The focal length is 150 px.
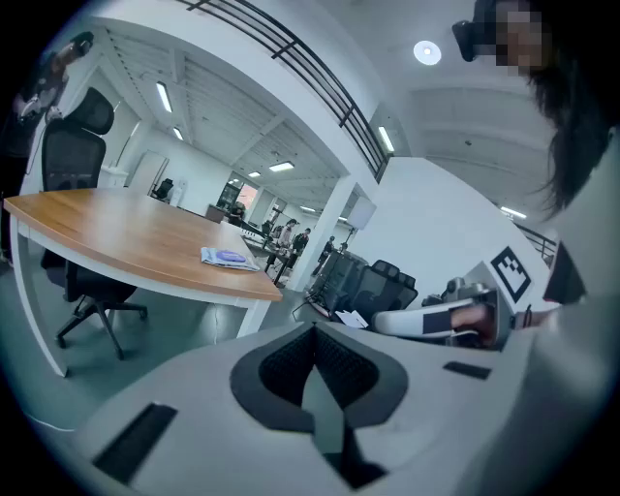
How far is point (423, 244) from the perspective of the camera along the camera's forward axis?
86.78 inches

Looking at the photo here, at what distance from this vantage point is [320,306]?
227.0cm

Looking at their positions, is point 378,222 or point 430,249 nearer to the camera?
point 430,249

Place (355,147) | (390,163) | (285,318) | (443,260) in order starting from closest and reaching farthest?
(285,318)
(443,260)
(355,147)
(390,163)

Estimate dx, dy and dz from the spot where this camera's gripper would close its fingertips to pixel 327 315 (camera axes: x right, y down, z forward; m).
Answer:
(0.238, 0.994, 2.062)

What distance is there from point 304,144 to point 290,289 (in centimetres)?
281.6

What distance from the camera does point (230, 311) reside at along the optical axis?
1.272 m

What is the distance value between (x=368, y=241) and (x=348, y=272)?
103.4cm

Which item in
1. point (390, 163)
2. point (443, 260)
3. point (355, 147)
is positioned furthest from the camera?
point (390, 163)

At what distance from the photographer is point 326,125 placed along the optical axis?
1797 mm

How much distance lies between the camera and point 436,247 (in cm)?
206.7

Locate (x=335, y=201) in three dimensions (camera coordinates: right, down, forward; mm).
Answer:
(426, -870, 2571)

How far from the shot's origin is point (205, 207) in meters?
5.246

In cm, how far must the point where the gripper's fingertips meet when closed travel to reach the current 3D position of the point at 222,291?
36.4

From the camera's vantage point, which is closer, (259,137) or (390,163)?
(259,137)

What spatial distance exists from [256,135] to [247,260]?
3455 millimetres

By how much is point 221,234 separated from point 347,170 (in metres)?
2.332

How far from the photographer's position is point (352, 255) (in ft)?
7.259

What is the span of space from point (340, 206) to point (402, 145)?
10.319 ft

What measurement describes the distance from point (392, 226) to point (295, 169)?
2.985 meters

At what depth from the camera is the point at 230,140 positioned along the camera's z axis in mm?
3327

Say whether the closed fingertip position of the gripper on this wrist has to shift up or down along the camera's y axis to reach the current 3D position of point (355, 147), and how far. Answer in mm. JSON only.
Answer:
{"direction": "up", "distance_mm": 1870}

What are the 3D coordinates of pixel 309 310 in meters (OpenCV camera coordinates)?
(-0.042, 0.954, 2.153)

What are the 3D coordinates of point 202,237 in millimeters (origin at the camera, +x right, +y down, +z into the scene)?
(-542, -54, 627)

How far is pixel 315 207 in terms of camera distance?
19.028 ft

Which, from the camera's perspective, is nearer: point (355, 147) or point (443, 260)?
point (443, 260)

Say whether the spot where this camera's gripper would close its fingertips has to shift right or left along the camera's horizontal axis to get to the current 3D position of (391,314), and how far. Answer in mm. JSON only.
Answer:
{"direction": "right", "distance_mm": 72}
